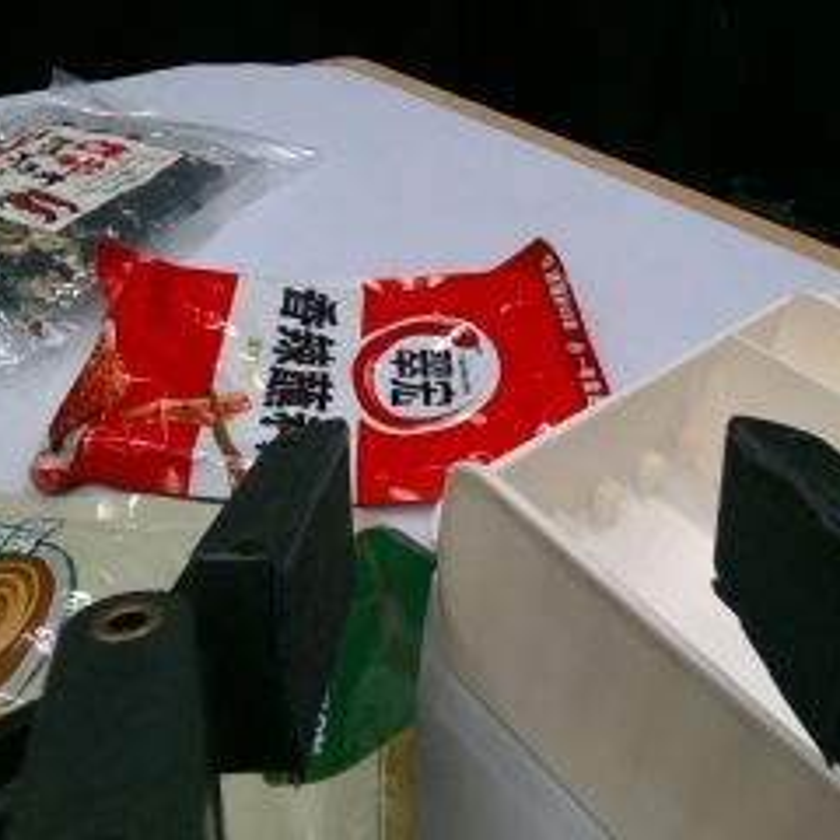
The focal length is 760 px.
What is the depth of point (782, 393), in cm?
25.0
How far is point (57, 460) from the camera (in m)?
0.258
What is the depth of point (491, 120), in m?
0.600
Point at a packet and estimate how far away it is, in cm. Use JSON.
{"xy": [439, 358], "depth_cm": 33.7}
